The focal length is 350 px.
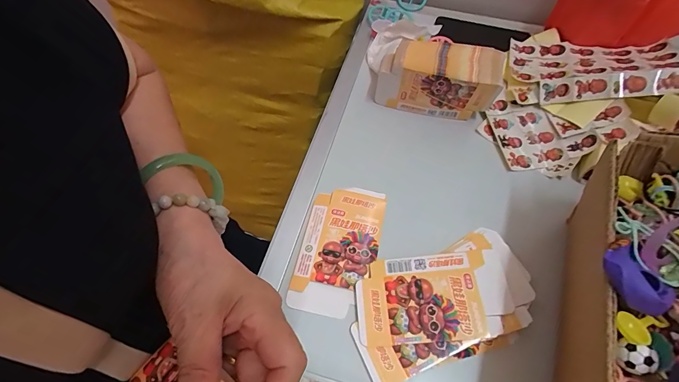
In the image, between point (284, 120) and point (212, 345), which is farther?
point (284, 120)

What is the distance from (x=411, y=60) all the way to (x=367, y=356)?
0.335 meters

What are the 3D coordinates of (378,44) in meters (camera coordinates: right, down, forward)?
(0.062, -0.231, 0.547)

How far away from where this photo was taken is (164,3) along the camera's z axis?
0.617 meters

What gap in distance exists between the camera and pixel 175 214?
24.9 cm

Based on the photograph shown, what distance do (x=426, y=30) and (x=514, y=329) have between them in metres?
0.409

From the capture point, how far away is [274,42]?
0.608 m

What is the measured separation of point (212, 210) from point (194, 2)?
0.493 m

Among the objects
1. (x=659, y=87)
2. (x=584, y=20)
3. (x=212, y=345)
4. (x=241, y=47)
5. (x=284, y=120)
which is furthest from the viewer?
(x=284, y=120)

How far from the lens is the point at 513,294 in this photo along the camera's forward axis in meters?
0.341

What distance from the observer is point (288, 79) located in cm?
66.1

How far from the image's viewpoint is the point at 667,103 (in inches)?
15.84

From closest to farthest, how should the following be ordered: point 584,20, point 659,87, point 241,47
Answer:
1. point 659,87
2. point 584,20
3. point 241,47

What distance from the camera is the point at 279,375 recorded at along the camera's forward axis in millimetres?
205

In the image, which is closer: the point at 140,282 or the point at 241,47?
the point at 140,282

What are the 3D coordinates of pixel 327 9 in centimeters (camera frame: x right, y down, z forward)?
(-2.0, -29.2, 55.8)

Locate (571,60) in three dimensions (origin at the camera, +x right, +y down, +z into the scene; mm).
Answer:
(323, -182, 482)

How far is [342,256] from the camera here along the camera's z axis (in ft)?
1.224

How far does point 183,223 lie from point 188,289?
0.174 ft

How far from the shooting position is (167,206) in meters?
0.250

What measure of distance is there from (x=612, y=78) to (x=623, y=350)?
1.186ft

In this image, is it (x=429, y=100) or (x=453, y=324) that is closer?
(x=453, y=324)

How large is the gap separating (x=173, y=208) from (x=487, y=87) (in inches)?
14.33
